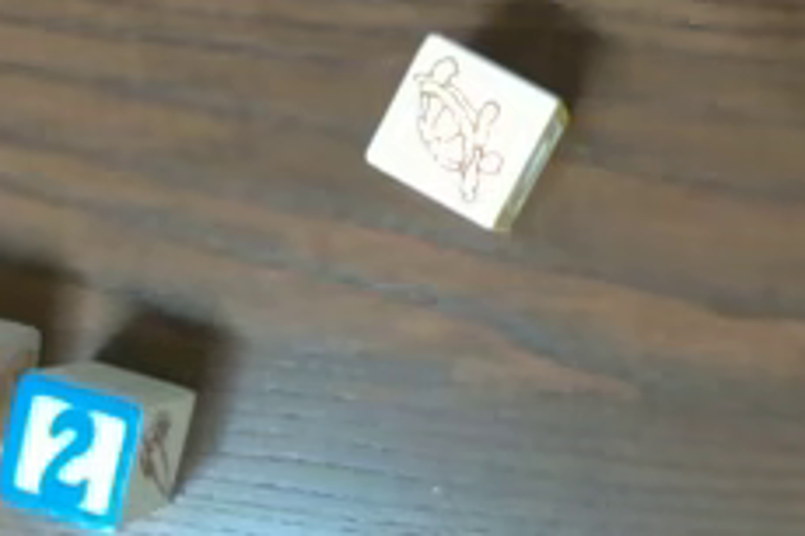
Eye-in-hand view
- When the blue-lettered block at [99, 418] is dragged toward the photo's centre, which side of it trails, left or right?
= left
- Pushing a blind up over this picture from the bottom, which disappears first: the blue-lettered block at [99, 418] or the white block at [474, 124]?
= the blue-lettered block
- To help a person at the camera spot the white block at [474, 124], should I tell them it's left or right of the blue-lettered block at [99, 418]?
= right
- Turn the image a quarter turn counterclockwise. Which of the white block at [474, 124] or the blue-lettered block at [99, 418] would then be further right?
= the blue-lettered block
